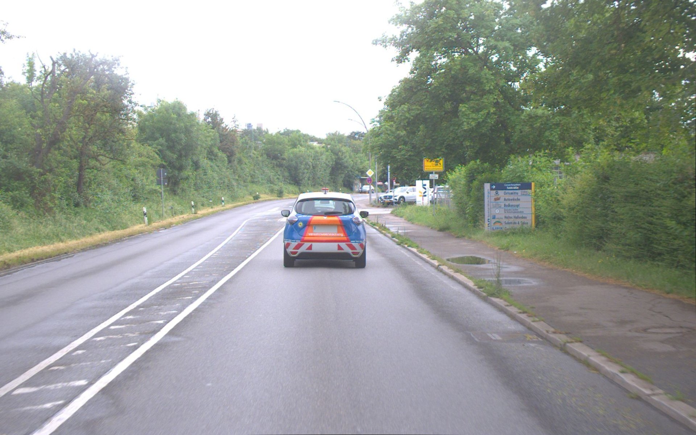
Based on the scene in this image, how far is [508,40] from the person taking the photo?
135 ft

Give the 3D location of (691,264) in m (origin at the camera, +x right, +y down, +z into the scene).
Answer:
(5.98, 0.88, 21.51)

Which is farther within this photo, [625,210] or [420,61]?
[420,61]

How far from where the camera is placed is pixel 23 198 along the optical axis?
46085mm

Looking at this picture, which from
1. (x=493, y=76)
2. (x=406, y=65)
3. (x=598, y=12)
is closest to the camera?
(x=598, y=12)

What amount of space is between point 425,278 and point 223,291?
186 inches

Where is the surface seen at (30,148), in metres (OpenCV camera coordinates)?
(-12.89, -2.62, 50.75)

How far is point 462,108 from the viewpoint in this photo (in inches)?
1765

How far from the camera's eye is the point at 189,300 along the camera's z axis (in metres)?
17.1

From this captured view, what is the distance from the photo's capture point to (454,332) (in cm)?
1364

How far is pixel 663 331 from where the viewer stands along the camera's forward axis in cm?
1284

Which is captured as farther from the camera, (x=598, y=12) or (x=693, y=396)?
(x=598, y=12)

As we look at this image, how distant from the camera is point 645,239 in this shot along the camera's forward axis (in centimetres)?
2308

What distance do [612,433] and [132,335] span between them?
6.53 meters

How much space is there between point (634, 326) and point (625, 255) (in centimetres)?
1163

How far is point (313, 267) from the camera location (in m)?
24.7

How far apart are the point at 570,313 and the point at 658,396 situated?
5897 mm

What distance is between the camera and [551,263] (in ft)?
81.5

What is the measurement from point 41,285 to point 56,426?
560 inches

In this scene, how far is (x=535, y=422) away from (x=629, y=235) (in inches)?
696

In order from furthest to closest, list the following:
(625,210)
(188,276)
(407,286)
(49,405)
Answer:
(625,210)
(188,276)
(407,286)
(49,405)

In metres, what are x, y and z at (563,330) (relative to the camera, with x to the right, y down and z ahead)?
(2.35, 1.25, 13.40)

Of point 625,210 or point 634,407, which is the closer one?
point 634,407
